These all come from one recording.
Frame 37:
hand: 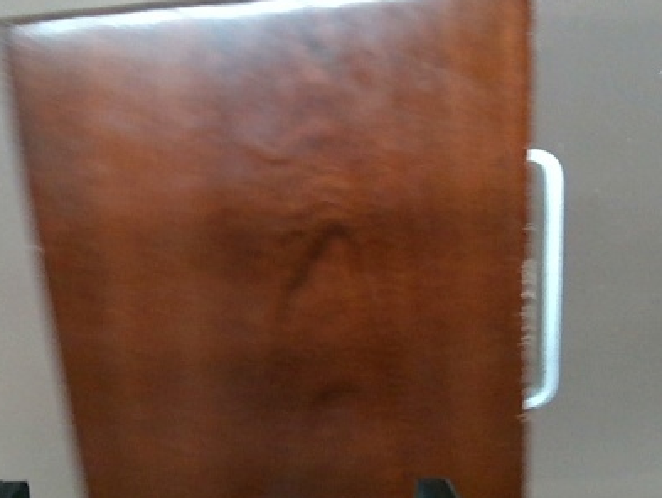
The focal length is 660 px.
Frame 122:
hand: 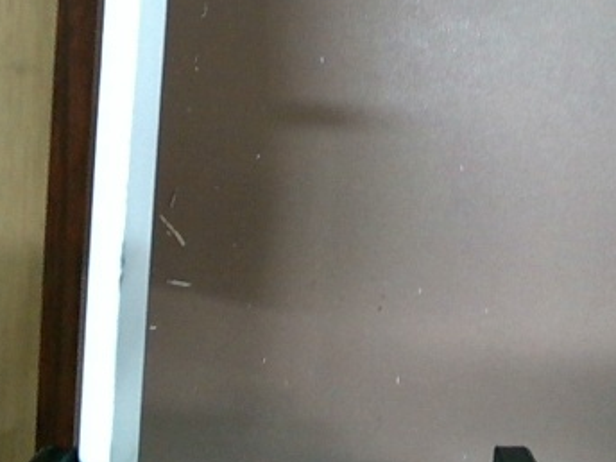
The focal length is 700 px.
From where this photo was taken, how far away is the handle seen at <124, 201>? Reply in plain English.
Around 13.4 cm.
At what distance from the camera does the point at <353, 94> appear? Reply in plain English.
Roughly 27.0 cm from the viewpoint.
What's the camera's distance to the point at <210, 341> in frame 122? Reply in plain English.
Its depth is about 29.8 cm.
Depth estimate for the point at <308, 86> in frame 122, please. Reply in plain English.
Roughly 27.6 cm.
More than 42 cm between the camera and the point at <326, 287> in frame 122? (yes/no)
no
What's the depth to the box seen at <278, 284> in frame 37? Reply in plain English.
Approximately 34.0 cm.
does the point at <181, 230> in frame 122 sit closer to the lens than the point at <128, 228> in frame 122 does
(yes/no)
no
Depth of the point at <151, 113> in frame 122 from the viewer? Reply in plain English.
13.9 cm.
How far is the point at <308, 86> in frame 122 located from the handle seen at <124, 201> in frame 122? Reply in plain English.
They're about 15.5 cm apart.
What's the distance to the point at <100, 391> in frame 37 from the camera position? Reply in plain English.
It's 34.9 cm away.
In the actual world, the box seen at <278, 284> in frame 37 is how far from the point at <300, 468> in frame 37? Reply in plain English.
The distance is about 11.0 cm.
